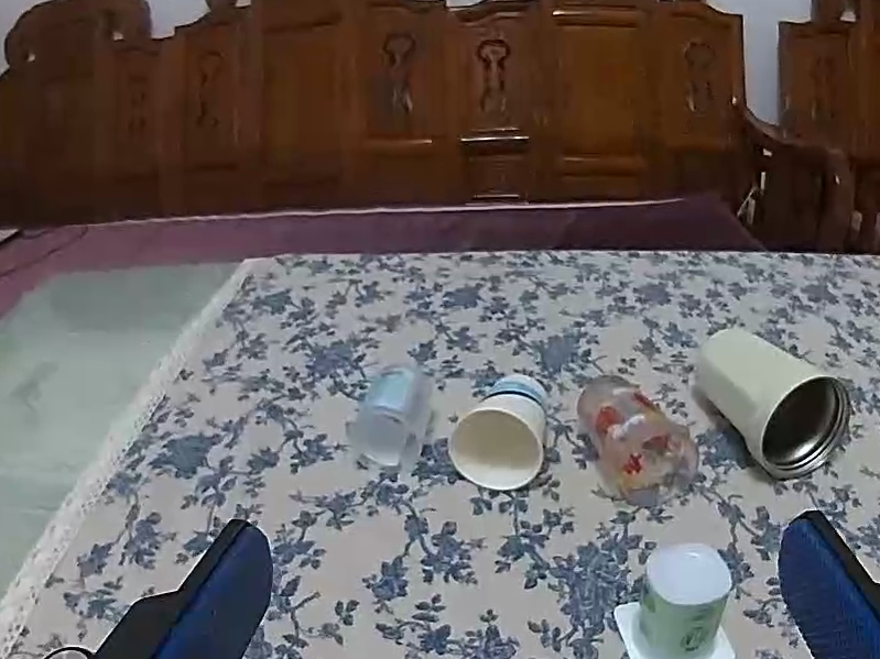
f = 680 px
If something is placed just right of the cream steel tumbler in the picture, is it on the side of the cream steel tumbler that faces the white paper cup? -> No
A tight bounding box around the white paper cup must grow to also include the cream steel tumbler. Which side edge has to be pushed outward, the right or left one? -> Right
Moving the white square coaster at (675, 655) the greatest distance sideways to touch a side border, which border, right or left, would it touch? -> Left
